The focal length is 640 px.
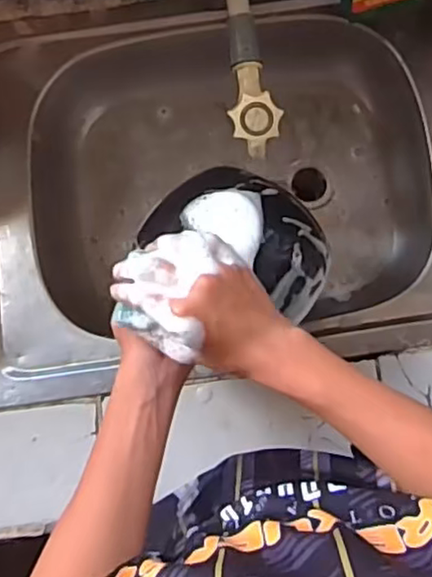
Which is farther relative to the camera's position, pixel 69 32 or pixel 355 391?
pixel 69 32

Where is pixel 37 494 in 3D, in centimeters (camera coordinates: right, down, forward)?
(-19.0, 21.8, 71.6)

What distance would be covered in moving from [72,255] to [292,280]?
34.6 cm

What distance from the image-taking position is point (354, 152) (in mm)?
845

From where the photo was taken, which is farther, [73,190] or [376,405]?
[73,190]

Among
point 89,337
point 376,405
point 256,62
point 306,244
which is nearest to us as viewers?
point 376,405

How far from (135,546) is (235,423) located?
0.234 meters

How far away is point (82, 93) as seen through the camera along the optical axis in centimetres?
82.8

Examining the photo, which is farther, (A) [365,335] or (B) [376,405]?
(A) [365,335]

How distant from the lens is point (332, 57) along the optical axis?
79.4 centimetres

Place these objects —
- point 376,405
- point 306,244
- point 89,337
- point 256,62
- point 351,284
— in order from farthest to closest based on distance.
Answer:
point 351,284, point 89,337, point 256,62, point 306,244, point 376,405

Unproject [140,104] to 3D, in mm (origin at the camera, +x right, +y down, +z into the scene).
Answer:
(-101, -248, 848)

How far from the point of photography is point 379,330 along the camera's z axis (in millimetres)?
677

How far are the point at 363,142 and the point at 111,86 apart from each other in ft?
1.138

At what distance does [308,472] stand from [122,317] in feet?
0.672

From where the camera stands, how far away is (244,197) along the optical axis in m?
0.557

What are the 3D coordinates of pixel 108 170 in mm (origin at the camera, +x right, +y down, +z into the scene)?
(-147, -161, 870)

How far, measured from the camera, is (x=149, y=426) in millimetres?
515

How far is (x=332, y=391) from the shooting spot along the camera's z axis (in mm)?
474

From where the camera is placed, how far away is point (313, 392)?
0.478 m

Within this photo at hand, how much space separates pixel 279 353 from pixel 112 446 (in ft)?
0.477

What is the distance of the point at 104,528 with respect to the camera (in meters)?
0.464

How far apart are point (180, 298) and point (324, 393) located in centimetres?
12.8
